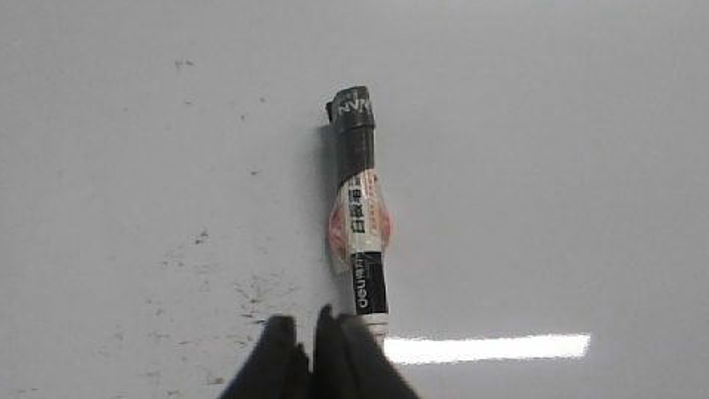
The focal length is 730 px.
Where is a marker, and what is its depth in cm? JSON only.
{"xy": [358, 227], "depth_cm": 33.0}
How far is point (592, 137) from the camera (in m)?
0.37
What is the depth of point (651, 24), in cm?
38.5
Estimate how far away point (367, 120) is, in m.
0.34
